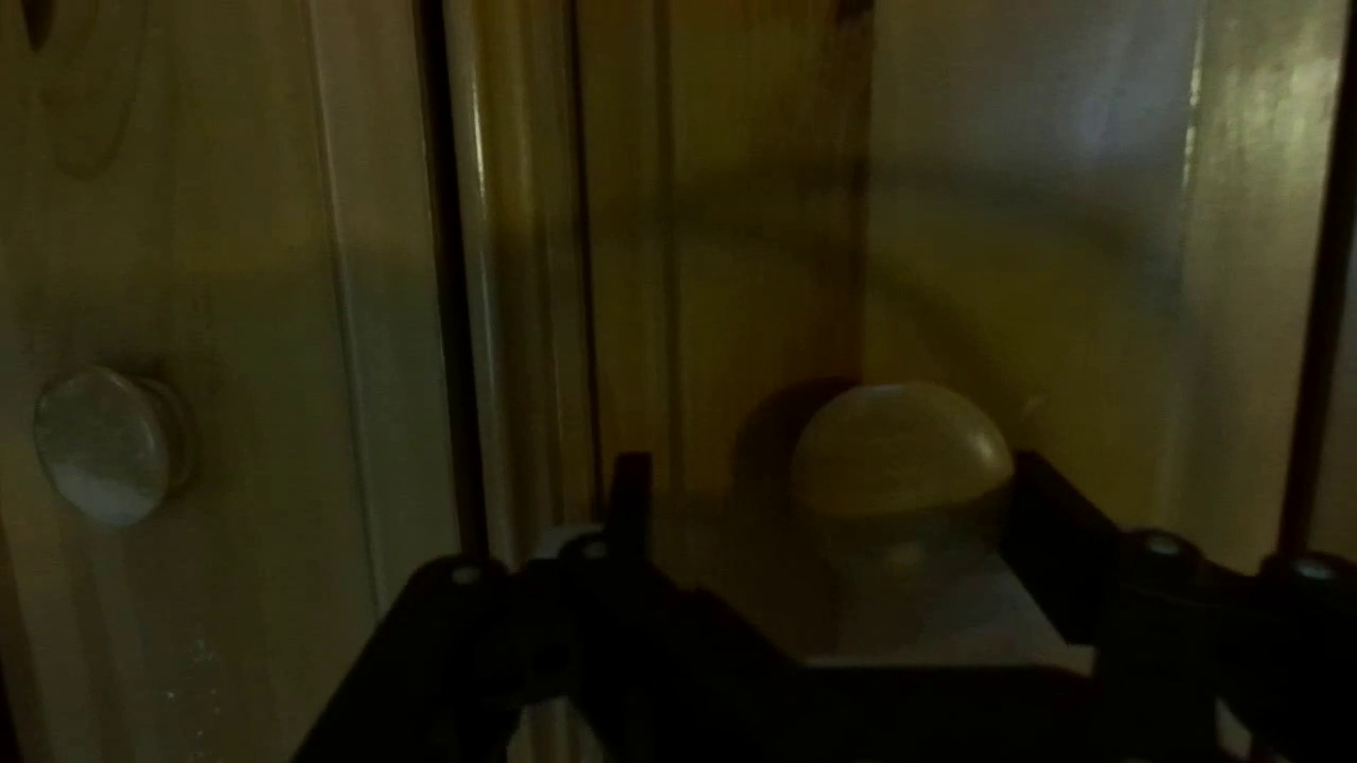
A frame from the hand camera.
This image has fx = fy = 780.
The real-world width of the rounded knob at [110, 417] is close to 4 centimetres.
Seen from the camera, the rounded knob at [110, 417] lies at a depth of 20 centimetres.
